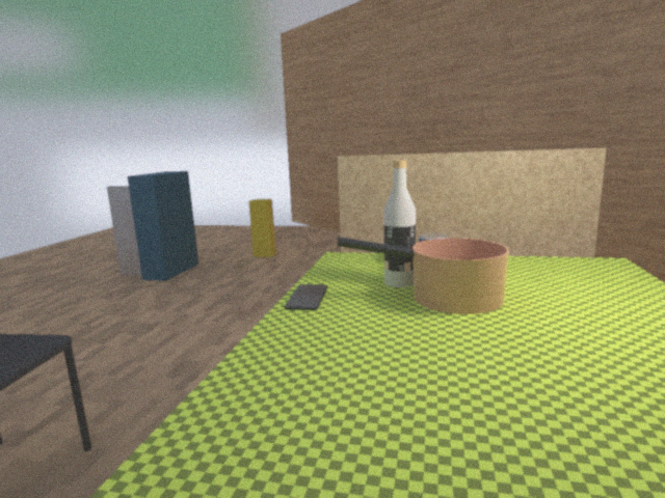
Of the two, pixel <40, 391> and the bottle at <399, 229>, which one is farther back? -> Pixel <40, 391>, I'd say.
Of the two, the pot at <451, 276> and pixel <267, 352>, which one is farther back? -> The pot at <451, 276>, I'd say.
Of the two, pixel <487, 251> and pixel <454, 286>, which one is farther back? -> Pixel <487, 251>, I'd say.
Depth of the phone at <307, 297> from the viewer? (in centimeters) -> I'd say 99.3 cm.
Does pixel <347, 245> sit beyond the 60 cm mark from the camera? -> yes
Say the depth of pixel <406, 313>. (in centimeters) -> Around 89.8 cm.
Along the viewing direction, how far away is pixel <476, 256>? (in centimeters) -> It's about 102.9 cm away.
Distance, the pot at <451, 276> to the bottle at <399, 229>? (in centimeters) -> The distance is about 20.1 cm.
